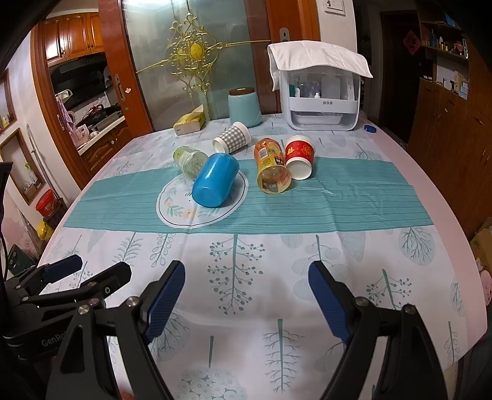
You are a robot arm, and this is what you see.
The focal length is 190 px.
| depth at the tissue box at (190, 122) | 63 centimetres |
| the blue cup at (216, 178) longest dimension | 11 centimetres |
| closer to viewer the teal canister vs the blue cup at (216, 178) | the blue cup |
